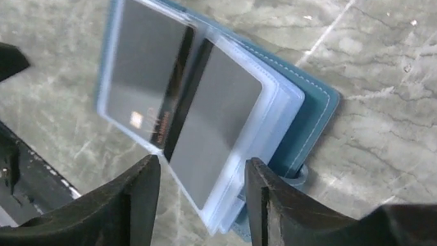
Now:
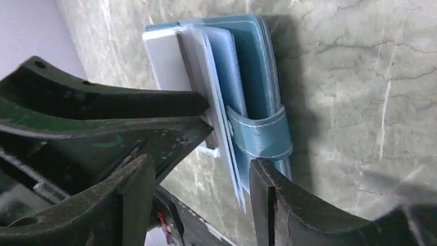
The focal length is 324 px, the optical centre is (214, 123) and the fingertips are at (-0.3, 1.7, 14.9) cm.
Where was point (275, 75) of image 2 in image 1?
[312, 146]
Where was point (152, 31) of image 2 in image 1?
out of view
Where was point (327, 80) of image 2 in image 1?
[341, 166]
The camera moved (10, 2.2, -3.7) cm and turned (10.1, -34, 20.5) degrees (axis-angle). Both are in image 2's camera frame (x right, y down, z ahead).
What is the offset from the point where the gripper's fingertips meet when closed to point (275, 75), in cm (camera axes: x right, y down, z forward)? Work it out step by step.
In image 1: (312, 146)
Lens distortion: small
Corrected for the turn = (312, 146) rotated by (-10.1, 34, -20.5) degrees = (631, 129)
Shift in x = 631 - 275 = 356 px
Pixels from centre = 631 - 214 = 417 px
Depth = (focal length × move right - pixels from centre × move ahead) / shift = (324 × 10 - 417 × (-3.7)) / 356 = (3240 - (-1542.9)) / 356 = 4782.9 / 356 = 13.4 cm
Right of the camera = (x - centre x) × depth / focal length = (275 - 214) × 13.4 / 324 = 2.5 cm
Down from the camera = (y - centre y) × depth / focal length = (75 - 123) × 13.4 / 324 = -2.0 cm
Offset = (right, down, depth) - fingertips = (2.5, -2.0, 13.4) - (-0.3, 1.7, 14.9) = (2.8, -3.7, -1.5) cm
Between the fingers? no
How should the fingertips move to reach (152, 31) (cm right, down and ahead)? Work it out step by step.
In image 1: out of view, so can't triangulate
Depth by eye ≈ 23.3 cm
Right of the camera = (x - centre x) × depth / focal length = (152 - 214) × 23.3 / 324 = -4.5 cm
Down from the camera = (y - centre y) × depth / focal length = (31 - 123) × 23.3 / 324 = -6.6 cm
Offset = (right, down, depth) - fingertips = (-4.5, -6.6, 23.3) - (-0.3, 1.7, 14.9) = (-4.2, -8.3, 8.4) cm
Between the fingers? no
